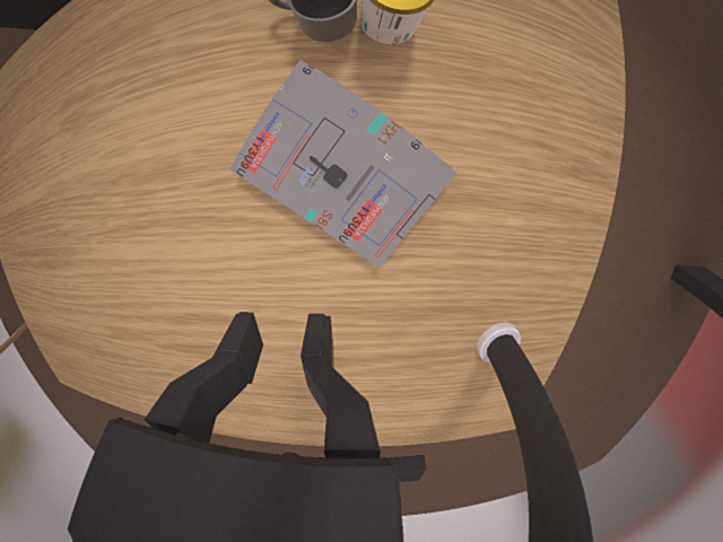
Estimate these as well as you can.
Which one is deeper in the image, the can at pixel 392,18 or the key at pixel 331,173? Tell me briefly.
The key is the farther one.
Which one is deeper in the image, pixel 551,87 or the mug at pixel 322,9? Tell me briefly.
Pixel 551,87 is the farther one.
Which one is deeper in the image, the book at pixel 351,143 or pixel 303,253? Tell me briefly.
Pixel 303,253 is the farther one.
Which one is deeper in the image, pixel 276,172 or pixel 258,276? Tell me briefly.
Pixel 258,276 is the farther one.
